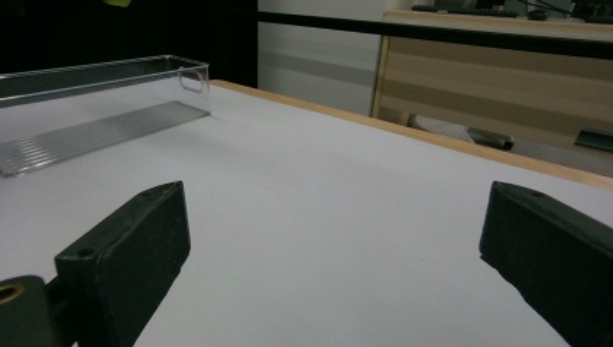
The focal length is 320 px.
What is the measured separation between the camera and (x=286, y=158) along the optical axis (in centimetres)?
36.1

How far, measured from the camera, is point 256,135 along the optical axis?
0.416 m

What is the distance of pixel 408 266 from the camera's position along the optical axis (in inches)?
8.76

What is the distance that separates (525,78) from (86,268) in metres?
1.459

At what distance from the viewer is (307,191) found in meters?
0.303

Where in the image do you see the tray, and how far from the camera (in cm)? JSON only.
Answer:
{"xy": [101, 101], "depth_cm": 34.8}

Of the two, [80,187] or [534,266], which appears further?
[80,187]

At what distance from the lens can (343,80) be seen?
5.193 ft

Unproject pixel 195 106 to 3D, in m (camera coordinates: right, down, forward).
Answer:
(-0.159, -0.096, 0.452)

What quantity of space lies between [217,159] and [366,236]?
19.0 cm

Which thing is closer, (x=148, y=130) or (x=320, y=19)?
(x=148, y=130)

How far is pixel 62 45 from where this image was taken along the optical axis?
984 millimetres

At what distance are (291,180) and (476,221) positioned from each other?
0.173 m

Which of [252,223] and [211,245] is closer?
[211,245]

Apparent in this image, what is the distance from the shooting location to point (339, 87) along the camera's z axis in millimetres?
1614

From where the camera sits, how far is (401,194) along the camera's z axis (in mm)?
305

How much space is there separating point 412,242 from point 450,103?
4.279ft

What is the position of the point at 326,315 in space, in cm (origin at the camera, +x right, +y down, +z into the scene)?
(1.2, 8.4, 18.5)
